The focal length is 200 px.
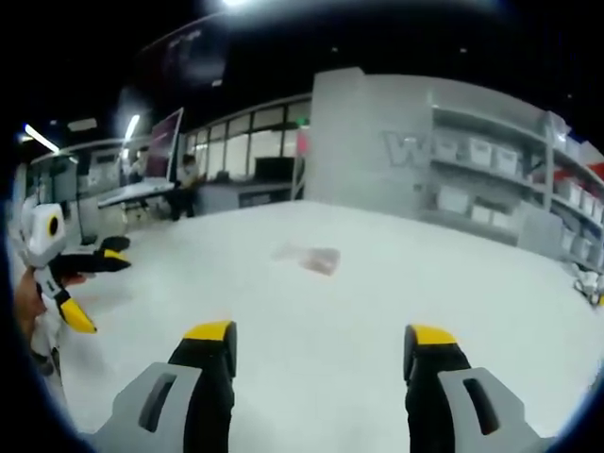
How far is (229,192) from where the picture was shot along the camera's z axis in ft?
7.034

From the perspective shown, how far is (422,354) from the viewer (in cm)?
6.2

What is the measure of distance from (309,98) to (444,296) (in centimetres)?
385.3

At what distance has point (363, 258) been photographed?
448 mm

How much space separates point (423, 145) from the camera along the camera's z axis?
199.0 centimetres

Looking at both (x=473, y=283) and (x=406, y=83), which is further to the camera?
(x=406, y=83)

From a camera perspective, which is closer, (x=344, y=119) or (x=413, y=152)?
(x=413, y=152)

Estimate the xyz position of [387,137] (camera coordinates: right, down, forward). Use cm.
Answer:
(93.1, -123.4, 222.0)

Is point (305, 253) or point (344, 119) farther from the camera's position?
point (344, 119)

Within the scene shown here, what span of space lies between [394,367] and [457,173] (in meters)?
2.378

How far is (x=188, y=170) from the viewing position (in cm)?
225.6

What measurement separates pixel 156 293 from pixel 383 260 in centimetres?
45.7

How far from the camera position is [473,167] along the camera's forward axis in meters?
1.611

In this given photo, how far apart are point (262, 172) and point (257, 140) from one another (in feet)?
3.924

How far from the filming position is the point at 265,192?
247.2 centimetres

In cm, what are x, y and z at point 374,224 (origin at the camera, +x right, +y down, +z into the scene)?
(24.1, -4.0, 78.1)

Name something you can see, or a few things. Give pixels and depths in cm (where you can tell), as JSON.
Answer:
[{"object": "seated person", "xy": [186, 179]}, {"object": "monitor", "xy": [162, 142], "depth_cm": 50.6}, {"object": "table", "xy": [396, 283], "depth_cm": 34.0}]

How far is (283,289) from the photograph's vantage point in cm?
30.5
